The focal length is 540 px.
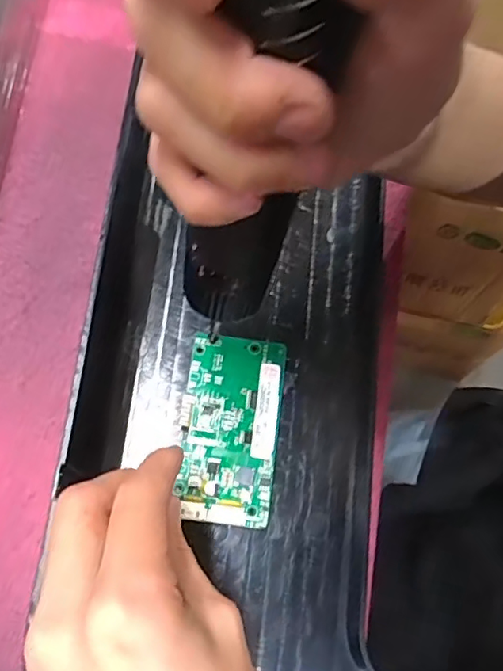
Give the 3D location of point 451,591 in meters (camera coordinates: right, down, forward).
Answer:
(0.147, 0.192, 0.375)

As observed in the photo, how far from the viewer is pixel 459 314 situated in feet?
2.82

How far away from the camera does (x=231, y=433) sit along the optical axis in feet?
0.86

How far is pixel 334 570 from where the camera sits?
0.792ft

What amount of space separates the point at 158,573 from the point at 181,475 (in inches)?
4.30

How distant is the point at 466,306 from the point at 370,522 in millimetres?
649

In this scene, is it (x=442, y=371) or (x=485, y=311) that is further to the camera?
(x=442, y=371)

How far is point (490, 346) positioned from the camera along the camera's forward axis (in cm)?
100.2

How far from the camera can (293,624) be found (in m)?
0.23

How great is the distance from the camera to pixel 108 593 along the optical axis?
132mm

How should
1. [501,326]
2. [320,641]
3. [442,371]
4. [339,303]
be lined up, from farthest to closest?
1. [442,371]
2. [501,326]
3. [339,303]
4. [320,641]

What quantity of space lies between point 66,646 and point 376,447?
18.2 cm

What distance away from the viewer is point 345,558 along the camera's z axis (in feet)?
0.80

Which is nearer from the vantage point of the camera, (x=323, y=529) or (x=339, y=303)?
(x=323, y=529)

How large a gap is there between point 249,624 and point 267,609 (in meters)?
0.01

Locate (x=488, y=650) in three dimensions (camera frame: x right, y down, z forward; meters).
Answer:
(0.161, 0.217, 0.340)

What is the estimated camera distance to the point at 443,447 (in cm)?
43.8

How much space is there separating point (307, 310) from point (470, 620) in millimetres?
258

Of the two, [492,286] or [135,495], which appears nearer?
[135,495]

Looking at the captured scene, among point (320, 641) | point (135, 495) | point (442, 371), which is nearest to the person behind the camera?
point (135, 495)

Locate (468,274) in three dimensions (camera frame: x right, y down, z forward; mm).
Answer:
(292, -68, 772)

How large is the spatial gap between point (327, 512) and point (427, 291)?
0.63m

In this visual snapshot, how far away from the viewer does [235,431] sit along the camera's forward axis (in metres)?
0.26
